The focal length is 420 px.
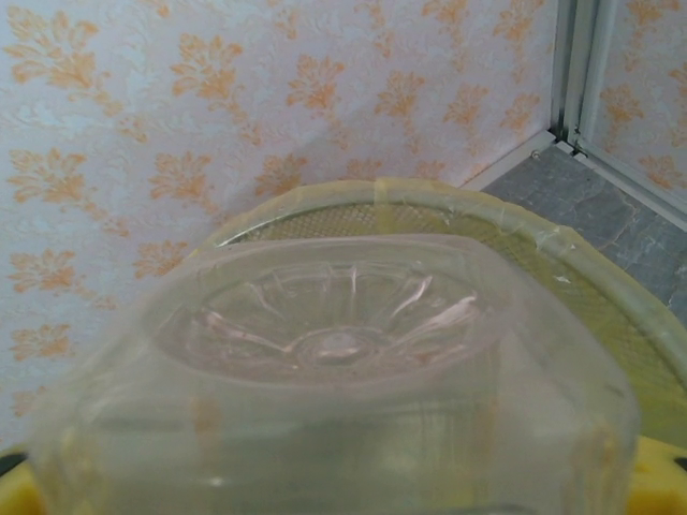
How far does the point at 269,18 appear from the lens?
31.1 cm

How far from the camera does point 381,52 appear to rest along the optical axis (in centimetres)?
37.3

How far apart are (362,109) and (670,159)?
350mm

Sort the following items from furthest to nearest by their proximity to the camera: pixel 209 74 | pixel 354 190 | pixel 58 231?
pixel 58 231 → pixel 209 74 → pixel 354 190

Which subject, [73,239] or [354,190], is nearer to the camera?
[354,190]

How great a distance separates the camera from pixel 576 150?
53.1cm

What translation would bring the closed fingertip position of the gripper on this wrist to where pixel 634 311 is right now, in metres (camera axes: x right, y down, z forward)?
(0.092, -0.017, 0.040)

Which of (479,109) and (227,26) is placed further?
(479,109)

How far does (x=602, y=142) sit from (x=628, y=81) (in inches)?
3.89

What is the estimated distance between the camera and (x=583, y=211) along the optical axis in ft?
1.510

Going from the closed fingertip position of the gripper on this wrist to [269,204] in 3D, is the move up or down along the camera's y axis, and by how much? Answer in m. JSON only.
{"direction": "up", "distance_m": 0.061}

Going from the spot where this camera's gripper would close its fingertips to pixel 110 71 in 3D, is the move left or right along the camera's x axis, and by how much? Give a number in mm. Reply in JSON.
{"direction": "left", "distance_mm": 164}

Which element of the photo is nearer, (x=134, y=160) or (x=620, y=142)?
(x=134, y=160)

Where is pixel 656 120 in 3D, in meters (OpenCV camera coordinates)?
(0.332, -0.144, 0.448)

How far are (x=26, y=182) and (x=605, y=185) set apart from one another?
0.552 m

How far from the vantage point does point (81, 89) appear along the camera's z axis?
11.19 inches

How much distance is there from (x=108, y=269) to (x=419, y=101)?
1.132ft

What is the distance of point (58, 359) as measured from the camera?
431 mm

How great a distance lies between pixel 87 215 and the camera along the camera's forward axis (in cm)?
34.5

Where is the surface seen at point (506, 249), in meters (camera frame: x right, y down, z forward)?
(0.067, -0.002, 0.177)

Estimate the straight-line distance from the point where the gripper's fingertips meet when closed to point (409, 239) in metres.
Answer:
0.120

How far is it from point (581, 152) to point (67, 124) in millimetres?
548

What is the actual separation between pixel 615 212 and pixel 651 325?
37.9 cm

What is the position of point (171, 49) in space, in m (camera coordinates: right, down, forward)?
(-0.125, -0.144, 0.294)

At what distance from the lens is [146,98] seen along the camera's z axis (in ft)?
1.010

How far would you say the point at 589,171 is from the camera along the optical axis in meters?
0.483

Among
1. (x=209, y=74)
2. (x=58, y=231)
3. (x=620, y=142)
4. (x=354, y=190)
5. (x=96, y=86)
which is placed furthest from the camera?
(x=620, y=142)
